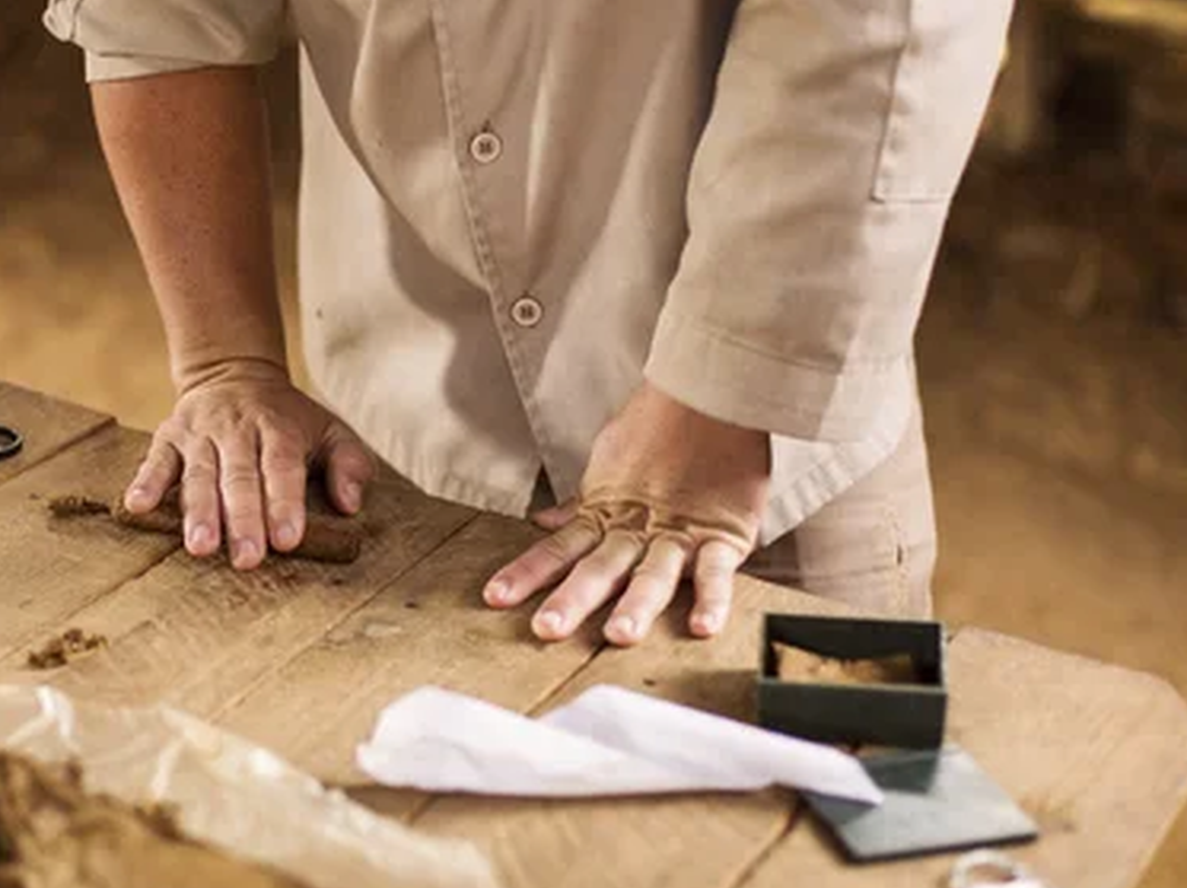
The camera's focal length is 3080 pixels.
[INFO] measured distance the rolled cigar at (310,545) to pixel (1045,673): 1.3 feet
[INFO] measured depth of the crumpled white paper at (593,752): 4.7 feet
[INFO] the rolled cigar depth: 5.4 feet
